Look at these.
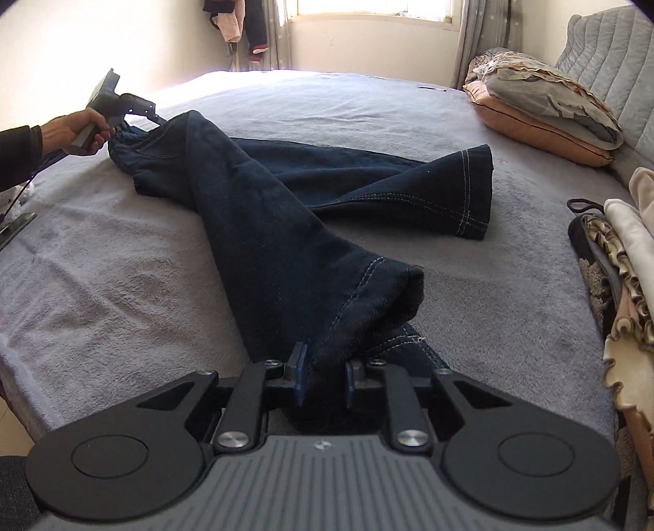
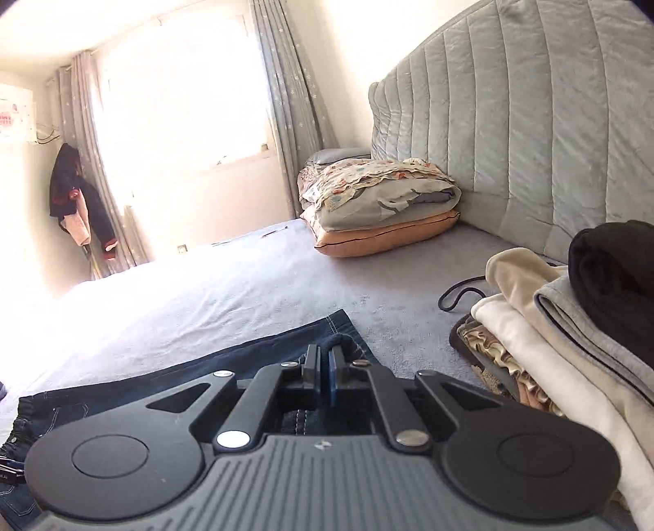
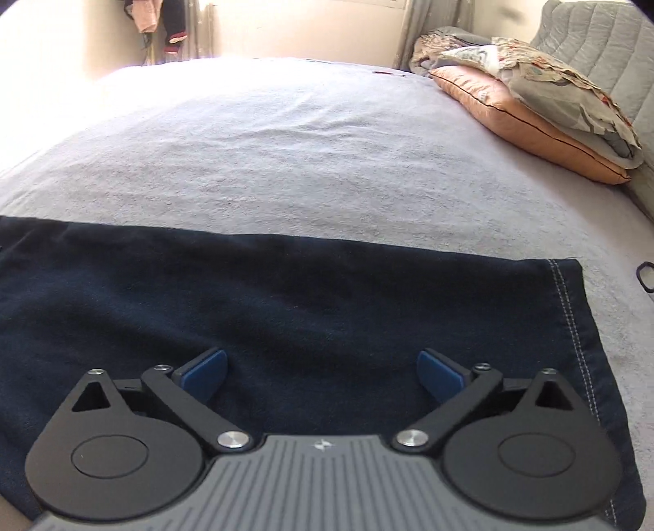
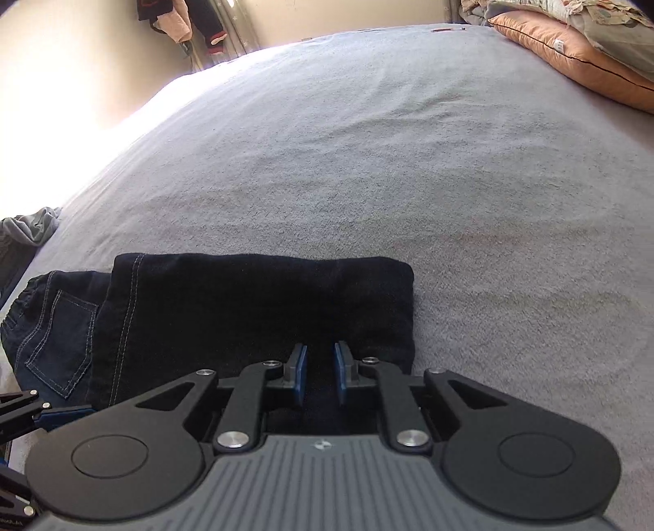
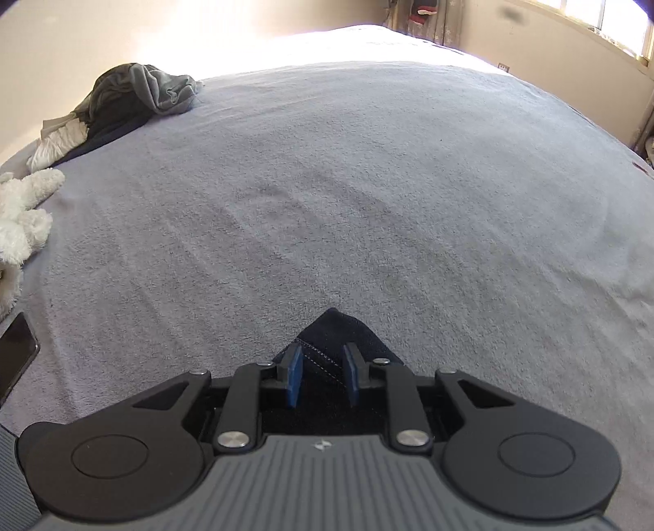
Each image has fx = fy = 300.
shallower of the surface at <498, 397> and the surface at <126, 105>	The surface at <498, 397>
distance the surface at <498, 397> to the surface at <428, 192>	12 inches
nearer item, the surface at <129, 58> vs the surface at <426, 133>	The surface at <426, 133>
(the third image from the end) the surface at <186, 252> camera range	7 inches
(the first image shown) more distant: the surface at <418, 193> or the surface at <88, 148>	The surface at <88, 148>
